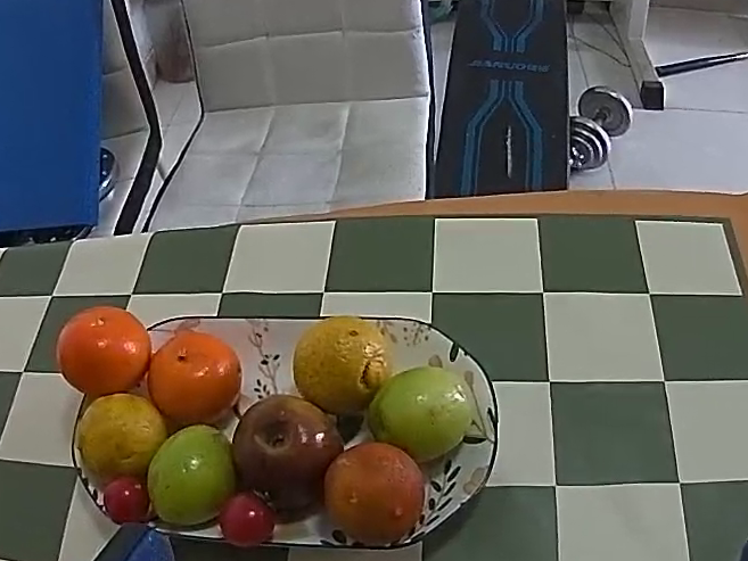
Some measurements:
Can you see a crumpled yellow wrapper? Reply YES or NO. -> NO.
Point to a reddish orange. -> column 377, row 494
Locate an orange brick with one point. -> No orange brick in view, so I can't say.
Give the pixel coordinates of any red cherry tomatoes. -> column 246, row 519
